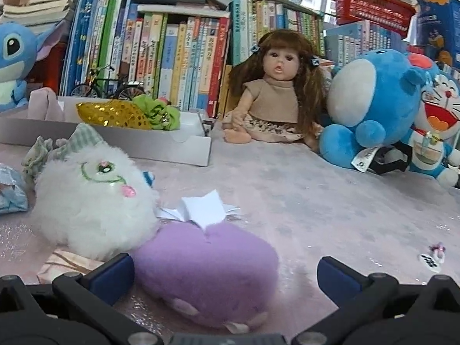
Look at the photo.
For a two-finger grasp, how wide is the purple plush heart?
6.8 cm
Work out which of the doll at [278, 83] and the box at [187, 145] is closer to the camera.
The box
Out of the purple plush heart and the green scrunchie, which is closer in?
The purple plush heart
